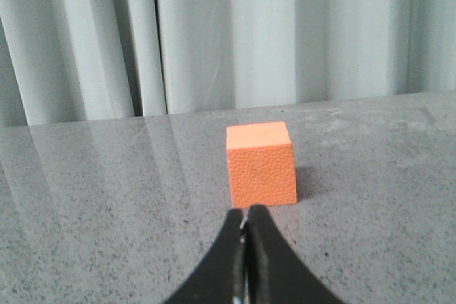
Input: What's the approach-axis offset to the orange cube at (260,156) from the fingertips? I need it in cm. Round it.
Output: About 21 cm.
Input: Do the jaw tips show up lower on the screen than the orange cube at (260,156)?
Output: Yes.
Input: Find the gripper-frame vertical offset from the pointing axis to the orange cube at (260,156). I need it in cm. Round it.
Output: Down: 7 cm.
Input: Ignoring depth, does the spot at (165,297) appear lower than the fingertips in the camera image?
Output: Yes.
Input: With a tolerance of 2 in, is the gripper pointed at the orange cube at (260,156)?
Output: No
